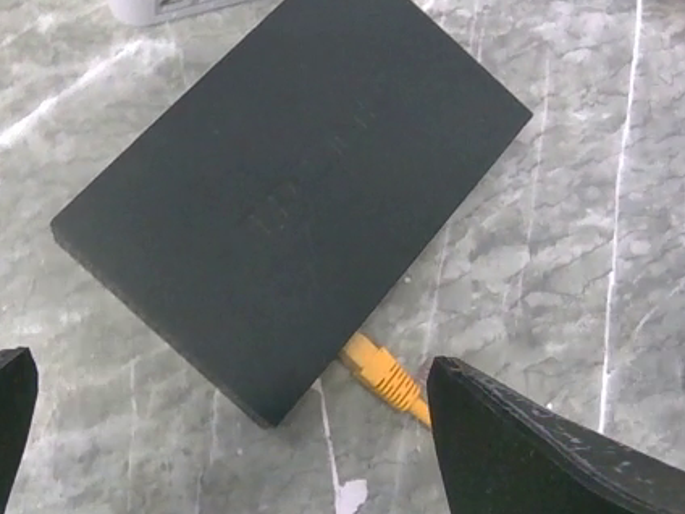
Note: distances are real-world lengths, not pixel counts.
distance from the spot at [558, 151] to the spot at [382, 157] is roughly 97 millimeters
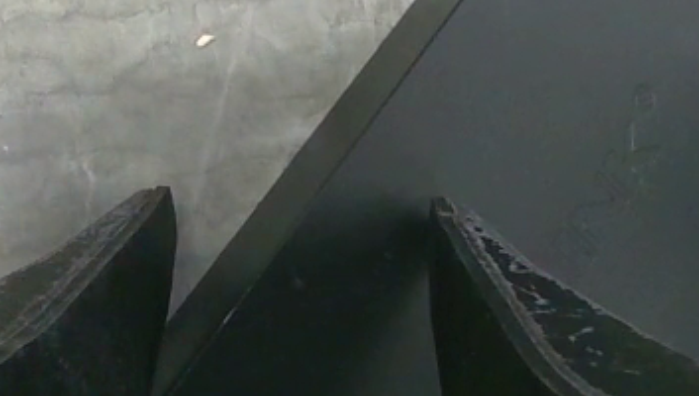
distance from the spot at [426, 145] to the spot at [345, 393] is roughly 45 millimeters
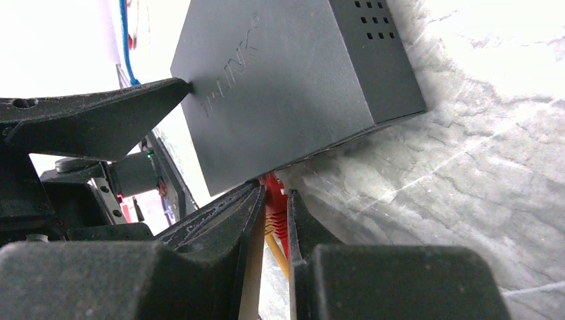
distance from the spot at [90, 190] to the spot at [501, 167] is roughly 217 millimeters
